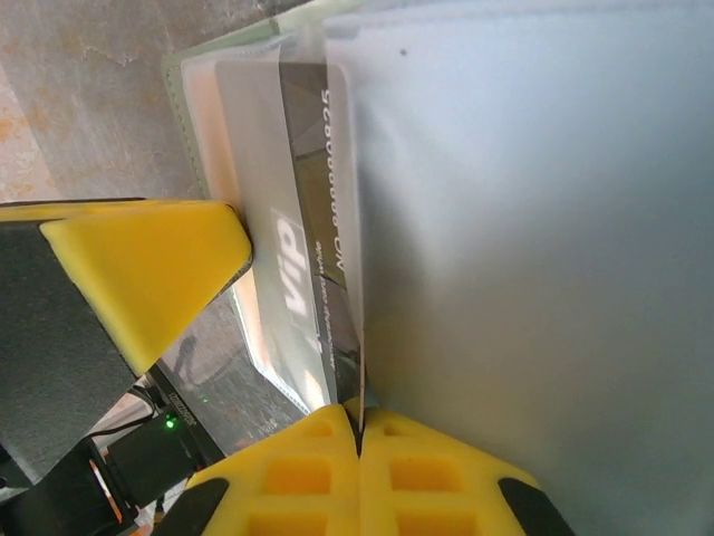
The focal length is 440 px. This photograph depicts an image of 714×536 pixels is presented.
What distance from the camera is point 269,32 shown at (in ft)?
0.28

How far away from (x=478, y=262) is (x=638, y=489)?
0.132 ft

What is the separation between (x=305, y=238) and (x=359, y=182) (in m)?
0.03

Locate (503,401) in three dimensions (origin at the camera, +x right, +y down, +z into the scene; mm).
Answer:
(24, 23, 72)

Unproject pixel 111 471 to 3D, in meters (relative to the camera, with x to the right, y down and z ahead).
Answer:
(-0.201, 0.167, 0.347)

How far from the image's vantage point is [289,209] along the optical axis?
94mm

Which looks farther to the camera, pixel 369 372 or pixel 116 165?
pixel 116 165

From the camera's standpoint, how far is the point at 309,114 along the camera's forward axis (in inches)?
3.00

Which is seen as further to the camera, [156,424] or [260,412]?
[156,424]

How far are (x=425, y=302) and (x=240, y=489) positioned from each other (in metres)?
0.04

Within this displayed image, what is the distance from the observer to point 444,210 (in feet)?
0.21

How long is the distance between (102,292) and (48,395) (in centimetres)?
2.5

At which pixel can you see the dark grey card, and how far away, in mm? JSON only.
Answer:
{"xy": [318, 168], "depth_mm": 80}

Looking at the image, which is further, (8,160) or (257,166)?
(8,160)

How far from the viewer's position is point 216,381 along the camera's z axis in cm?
25.2

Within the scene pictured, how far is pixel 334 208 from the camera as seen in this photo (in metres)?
0.08

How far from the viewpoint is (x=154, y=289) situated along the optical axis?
9.2cm

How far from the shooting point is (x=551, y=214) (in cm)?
5.5

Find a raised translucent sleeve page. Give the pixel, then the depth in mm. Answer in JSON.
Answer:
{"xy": [536, 279], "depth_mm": 61}
